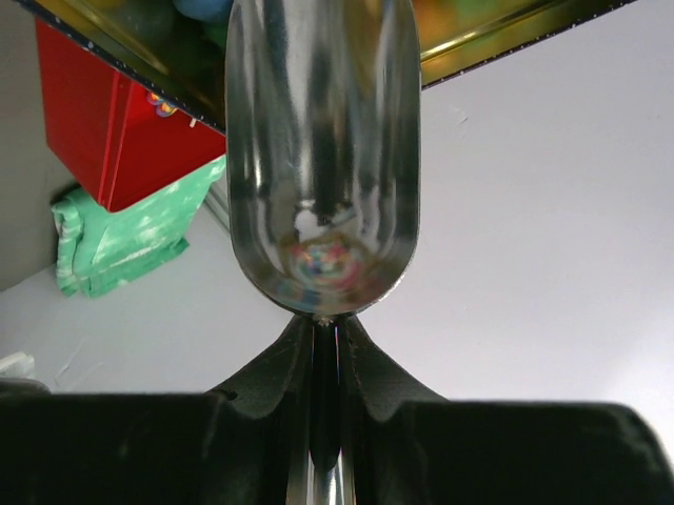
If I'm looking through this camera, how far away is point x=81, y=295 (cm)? 56.7 centimetres
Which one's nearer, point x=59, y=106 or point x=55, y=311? Point x=59, y=106
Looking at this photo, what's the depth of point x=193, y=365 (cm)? 62.1 centimetres
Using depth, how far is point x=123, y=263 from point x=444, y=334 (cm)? 47.1 centimetres
